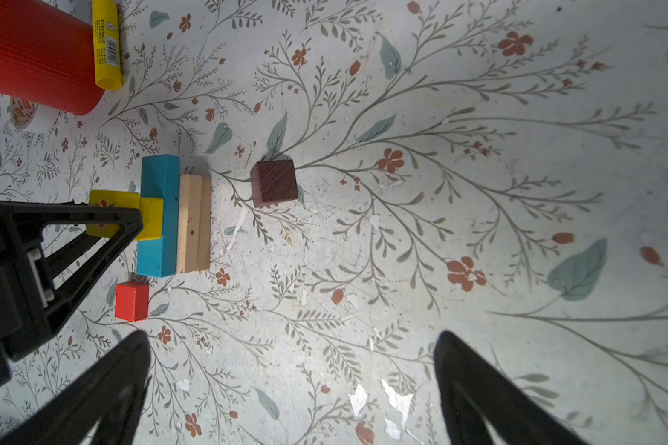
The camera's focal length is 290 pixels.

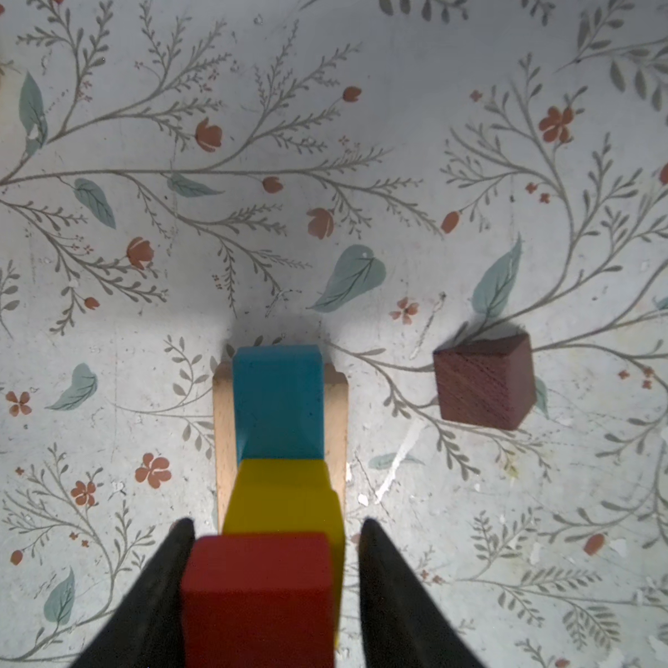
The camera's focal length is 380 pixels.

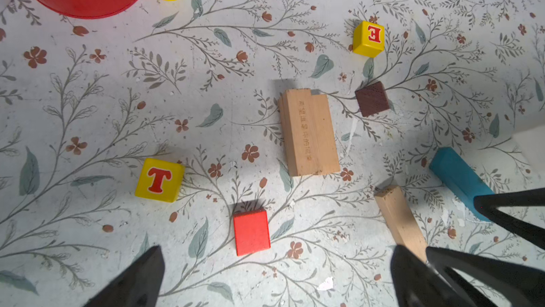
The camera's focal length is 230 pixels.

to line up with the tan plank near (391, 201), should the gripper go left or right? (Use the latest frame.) right
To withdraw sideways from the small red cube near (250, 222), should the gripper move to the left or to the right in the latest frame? right
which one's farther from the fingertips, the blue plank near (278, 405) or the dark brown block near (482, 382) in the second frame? dark brown block
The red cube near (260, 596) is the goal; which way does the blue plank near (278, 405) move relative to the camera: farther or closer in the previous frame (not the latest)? closer
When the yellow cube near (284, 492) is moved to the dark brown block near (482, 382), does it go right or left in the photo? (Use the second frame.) right
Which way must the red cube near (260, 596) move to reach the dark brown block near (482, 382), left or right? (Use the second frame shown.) right
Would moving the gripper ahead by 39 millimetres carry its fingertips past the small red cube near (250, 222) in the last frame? no
